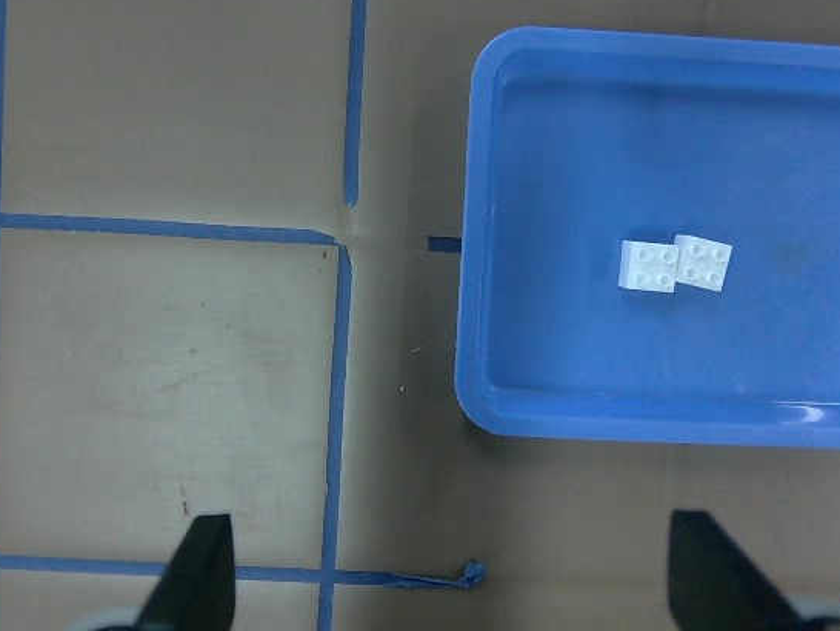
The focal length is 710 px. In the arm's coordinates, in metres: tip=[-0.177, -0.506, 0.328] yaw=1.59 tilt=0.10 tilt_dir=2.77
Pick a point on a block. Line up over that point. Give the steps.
Block: pixel (650, 265)
Spot straight below the gripper: (403, 337)
Gap right in the picture ≈ 0.166 m
Gap up in the picture ≈ 0.047 m
Picture right, in the arm's axes = (cos(yaw), sin(yaw)) = (cos(1.59), sin(1.59)) = (-0.019, 1.000)
Picture up, in the arm's axes = (-sin(yaw), cos(yaw)) = (-1.000, -0.019)
Move = gap right × picture right + gap up × picture up = 0.166 × (-0.019, 1.000) + 0.047 × (-1.000, -0.019) = (-0.050, 0.165) m
Goal = tip + move = (-0.177, -0.506) + (-0.050, 0.165) = (-0.227, -0.341) m
Length of the move = √((-0.050)² + 0.165²) = 0.172 m
Lined up before the move (within 0.02 m)? 0.172 ≥ 0.02, so no
